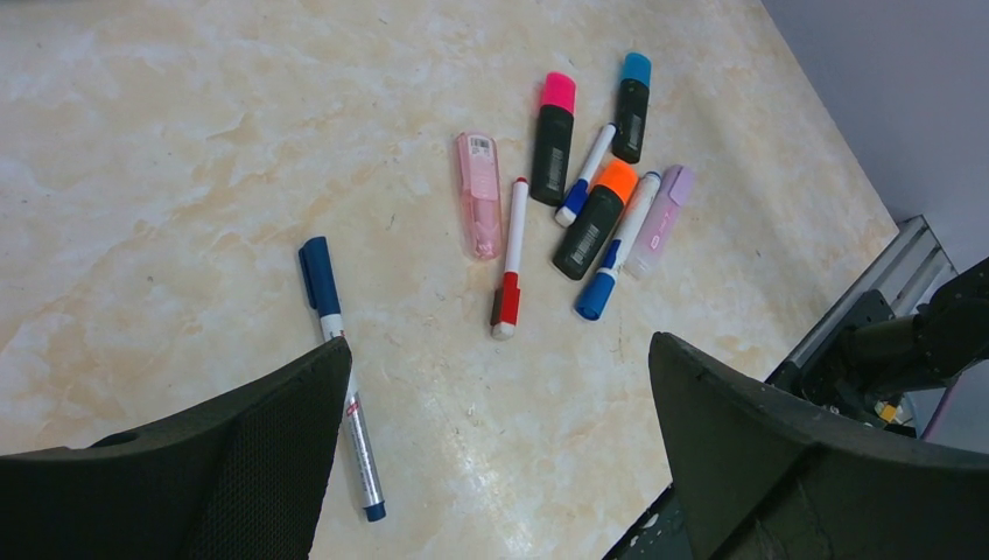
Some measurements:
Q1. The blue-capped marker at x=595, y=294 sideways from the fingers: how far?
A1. 6.1 centimeters to the right

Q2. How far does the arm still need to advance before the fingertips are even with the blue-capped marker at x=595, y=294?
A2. 12.6 centimeters

